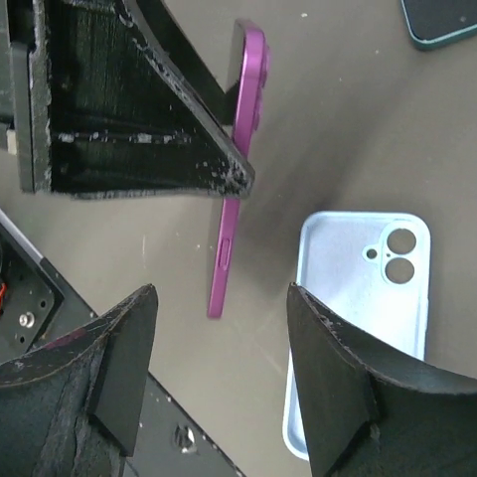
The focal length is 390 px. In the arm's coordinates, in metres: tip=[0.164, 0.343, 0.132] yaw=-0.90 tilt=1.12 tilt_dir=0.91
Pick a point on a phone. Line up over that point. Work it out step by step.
Phone: pixel (249, 50)
Spot straight below the gripper: (303, 303)
Error right in the image ≈ 0.020 m (measured parallel to the ground, though from here the point appears left of the landing spot)
Error up in the image ≈ 0.086 m
Image right, in the arm's axes = (cos(yaw), sin(yaw)) = (cos(-0.90), sin(-0.90)) = (0.622, -0.783)
Image up, in the arm's axes = (-sin(yaw), cos(yaw)) = (0.783, 0.622)
Move = error right × image right + error up × image up = 0.020 × (0.622, -0.783) + 0.086 × (0.783, 0.622) = (0.080, 0.038) m
Goal = tip + move = (0.164, 0.343) + (0.080, 0.038) = (0.244, 0.381) m
Distance to move = √(0.080² + 0.038²) = 0.089 m
Lined up already (within 0.02 m)? 0.089 ≥ 0.02, so no
